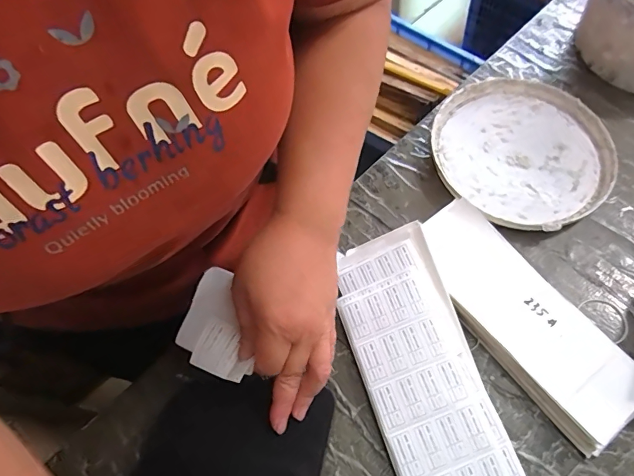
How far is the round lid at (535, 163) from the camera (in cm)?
50.8
